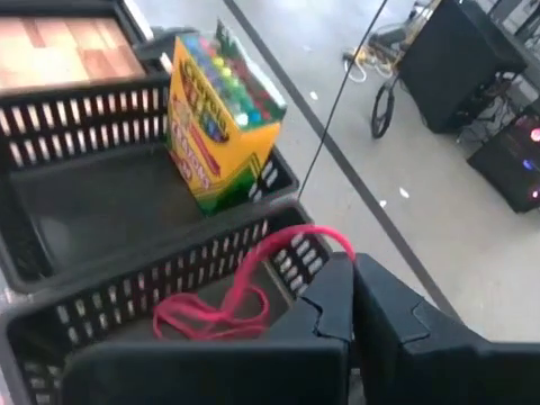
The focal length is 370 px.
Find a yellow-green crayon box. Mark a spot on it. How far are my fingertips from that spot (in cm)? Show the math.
Where the fingertips would meet: pixel (356, 267), depth ≈ 10.9 cm
Yellow-green crayon box: pixel (227, 107), depth ≈ 19.0 cm
Forward = object depth − fingertip depth = 19.0 − 10.9 = 8.1 cm
Right of the fingertips ≈ -6.0 cm
Down from the fingertips ≈ -6.9 cm
Distance = √(forward² + right² + down²) = √(8.1² + (-6.0)² + (-6.9)²) = 12.2 cm
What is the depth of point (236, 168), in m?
0.211
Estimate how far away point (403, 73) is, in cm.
241.0
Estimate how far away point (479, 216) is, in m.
2.031
